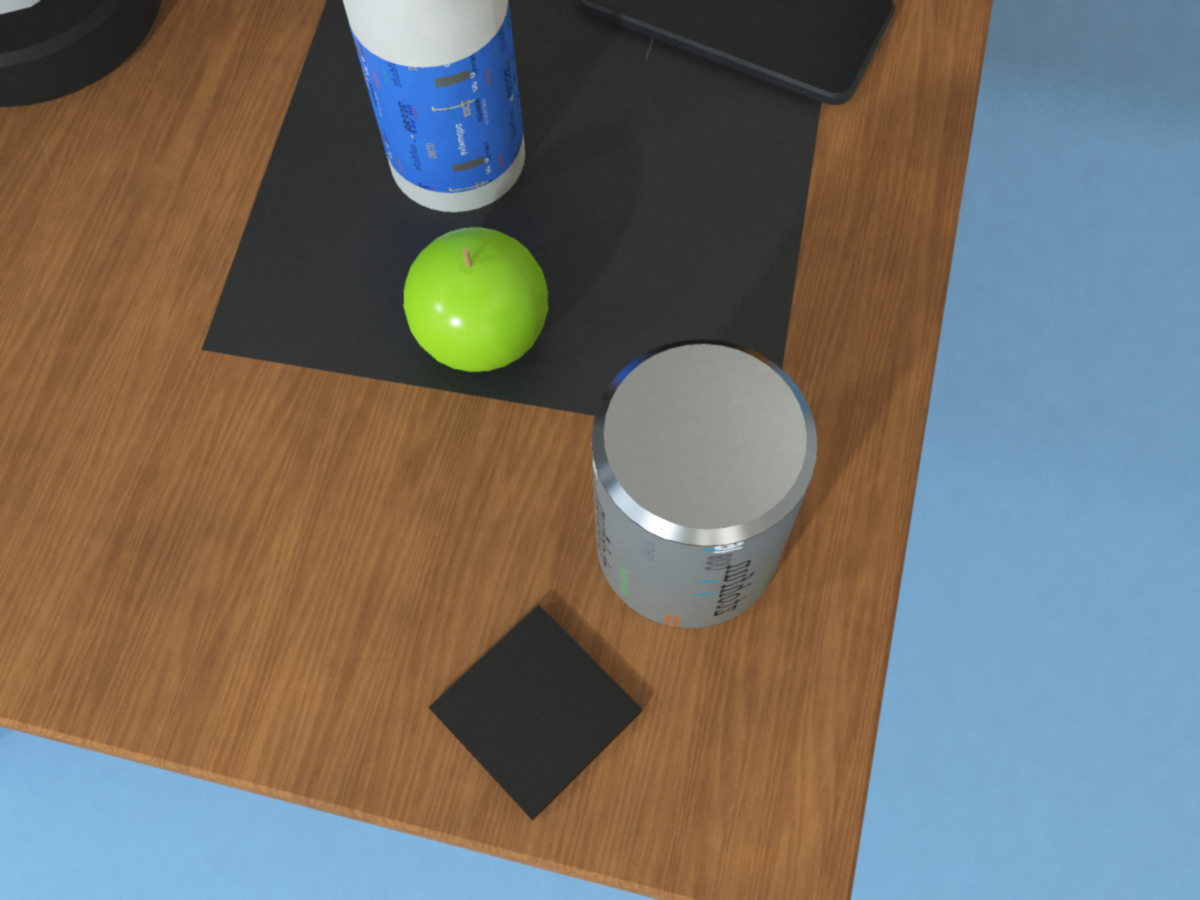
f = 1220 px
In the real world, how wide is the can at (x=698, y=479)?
I'd put it at 2.8in.
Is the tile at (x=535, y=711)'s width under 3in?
Yes.
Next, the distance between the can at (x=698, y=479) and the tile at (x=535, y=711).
Best guess: 5.2in.
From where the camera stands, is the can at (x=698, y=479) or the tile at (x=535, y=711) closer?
The can is nearer the lens.
